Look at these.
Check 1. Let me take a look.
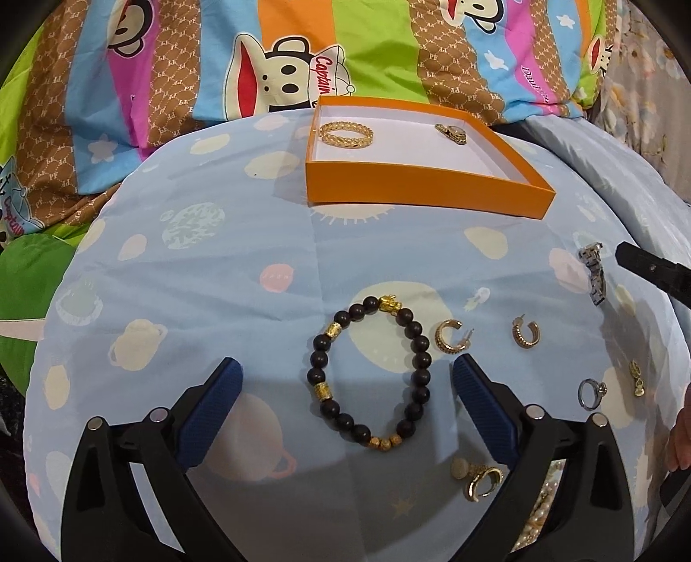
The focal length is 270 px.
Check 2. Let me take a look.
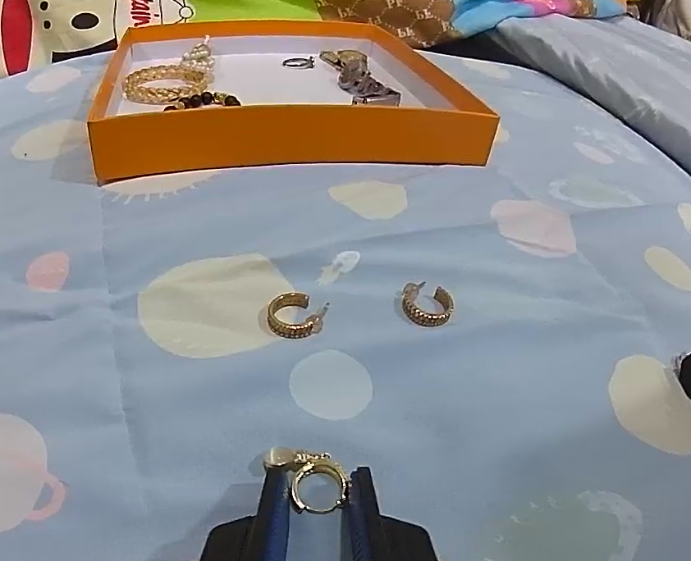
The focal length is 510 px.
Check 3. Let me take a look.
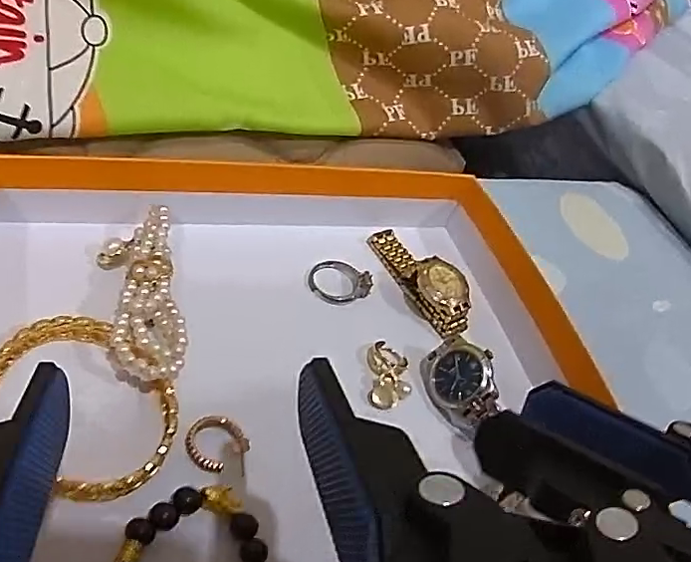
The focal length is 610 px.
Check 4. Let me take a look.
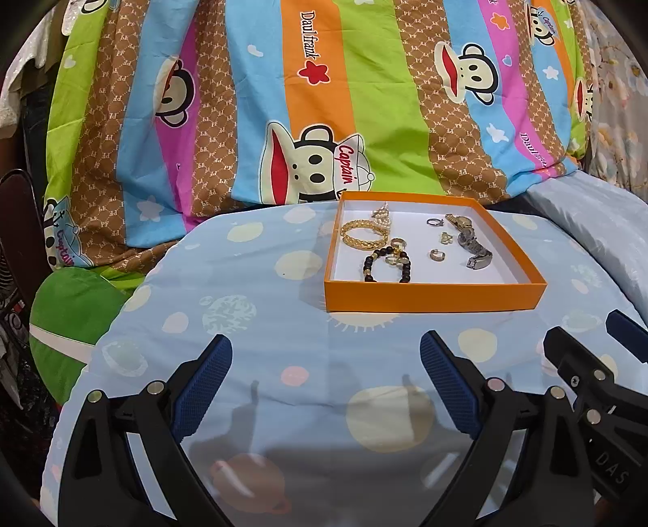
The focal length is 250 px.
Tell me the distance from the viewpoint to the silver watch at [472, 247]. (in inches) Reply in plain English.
Roughly 10 inches from the viewpoint.
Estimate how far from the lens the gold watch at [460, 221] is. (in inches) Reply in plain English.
Depth: 12 inches.
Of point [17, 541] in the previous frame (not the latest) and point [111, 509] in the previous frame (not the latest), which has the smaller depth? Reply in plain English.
Point [17, 541] in the previous frame (not the latest) sits closer.
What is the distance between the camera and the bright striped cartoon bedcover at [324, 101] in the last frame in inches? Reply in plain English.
About 16 inches from the camera.
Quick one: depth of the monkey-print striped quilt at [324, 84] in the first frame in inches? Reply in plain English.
The monkey-print striped quilt at [324, 84] in the first frame sits about 14 inches away.
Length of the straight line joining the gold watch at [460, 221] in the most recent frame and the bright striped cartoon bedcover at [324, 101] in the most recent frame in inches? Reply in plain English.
I get 13 inches.
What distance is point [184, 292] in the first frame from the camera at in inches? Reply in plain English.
Depth: 5 inches.
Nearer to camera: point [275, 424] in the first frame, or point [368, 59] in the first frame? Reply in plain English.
Should be point [275, 424] in the first frame.
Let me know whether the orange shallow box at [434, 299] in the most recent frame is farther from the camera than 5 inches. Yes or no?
yes
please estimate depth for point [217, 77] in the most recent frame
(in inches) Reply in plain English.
16 inches.
